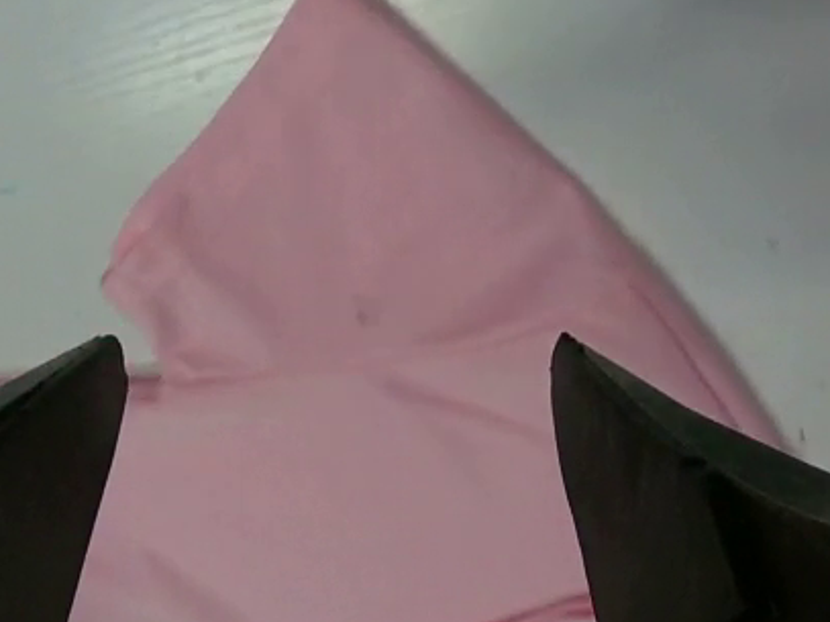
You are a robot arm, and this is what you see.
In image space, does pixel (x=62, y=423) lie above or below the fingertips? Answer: Pixel (x=62, y=423) appears below the fingertips in the picture.
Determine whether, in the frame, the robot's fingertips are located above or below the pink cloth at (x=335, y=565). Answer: The robot's fingertips appear above the pink cloth at (x=335, y=565) in the frame.
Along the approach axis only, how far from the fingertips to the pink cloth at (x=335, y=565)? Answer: 3.5 centimetres from the fingertips.
